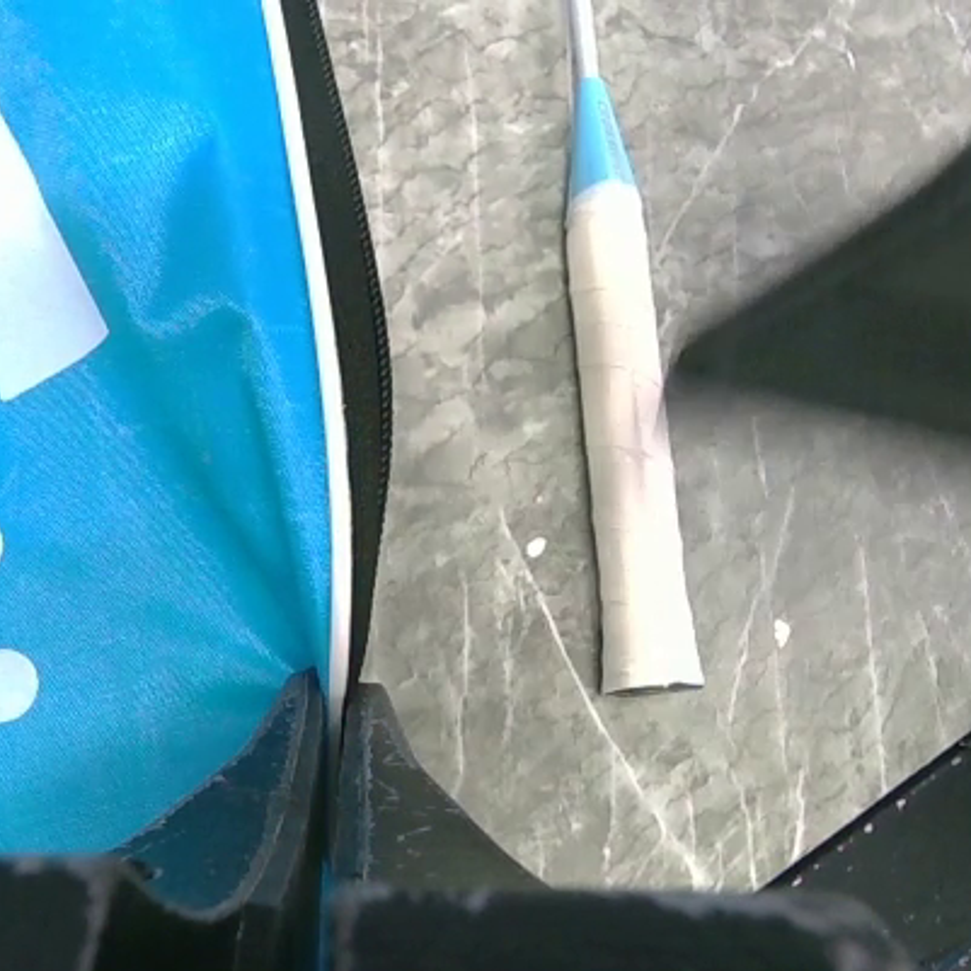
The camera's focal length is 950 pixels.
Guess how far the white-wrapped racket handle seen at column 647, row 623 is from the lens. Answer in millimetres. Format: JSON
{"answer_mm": 280}
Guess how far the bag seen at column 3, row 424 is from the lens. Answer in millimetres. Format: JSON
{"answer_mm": 157}
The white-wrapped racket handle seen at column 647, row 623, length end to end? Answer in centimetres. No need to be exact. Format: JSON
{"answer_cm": 16}
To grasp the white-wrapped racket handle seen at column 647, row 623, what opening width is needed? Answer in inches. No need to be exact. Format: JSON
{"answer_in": 1}
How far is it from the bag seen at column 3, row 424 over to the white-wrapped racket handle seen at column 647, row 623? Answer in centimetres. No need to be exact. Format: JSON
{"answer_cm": 19}
